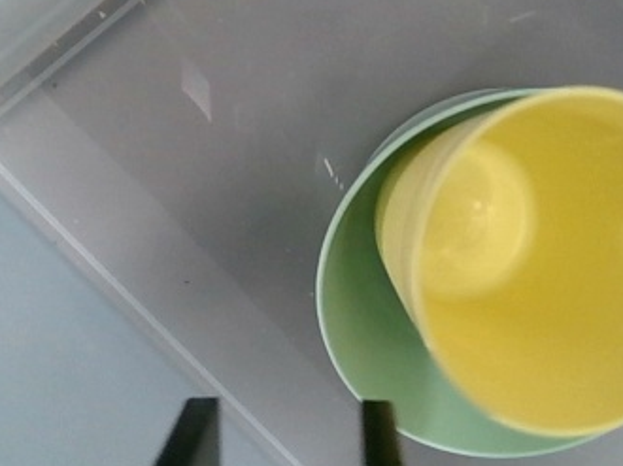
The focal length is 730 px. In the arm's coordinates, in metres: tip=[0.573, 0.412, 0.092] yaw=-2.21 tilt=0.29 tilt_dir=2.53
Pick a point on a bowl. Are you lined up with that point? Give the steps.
Bowl: at (367, 329)
Where the gripper would land: (301, 240)
Error right in the image ~ 0.022 m
Error up in the image ~ -0.020 m
Image right, in the arm's axes = (cos(yaw), sin(yaw)) = (cos(-2.21), sin(-2.21)) = (-0.597, -0.803)
Image up, in the arm's axes = (-sin(yaw), cos(yaw)) = (0.803, -0.597)
Move = error right * image right + error up * image up = 0.022 * (-0.597, -0.803) + (-0.020) * (0.803, -0.597) = (-0.029, -0.006) m
New position = tip + move = (0.573, 0.412) + (-0.029, -0.006) = (0.544, 0.406) m
Length of the move = sqrt((-0.029)**2 + (-0.006)**2) = 0.030 m
Lined up (within 0.02 m)? 0.030 >= 0.02, so no
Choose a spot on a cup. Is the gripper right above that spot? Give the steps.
Cup: at (574, 272)
Where the gripper would land: (301, 240)
Error right in the image ~ 0.088 m
Error up in the image ~ 0.001 m
Image right, in the arm's axes = (cos(yaw), sin(yaw)) = (cos(-2.21), sin(-2.21)) = (-0.597, -0.803)
Image up, in the arm's axes = (-sin(yaw), cos(yaw)) = (0.803, -0.597)
Move = error right * image right + error up * image up = 0.088 * (-0.597, -0.803) + 0.001 * (0.803, -0.597) = (-0.052, -0.071) m
New position = tip + move = (0.573, 0.412) + (-0.052, -0.071) = (0.521, 0.341) m
Length of the move = sqrt((-0.052)**2 + (-0.071)**2) = 0.088 m
Lined up (within 0.02 m)? 0.088 >= 0.02, so no
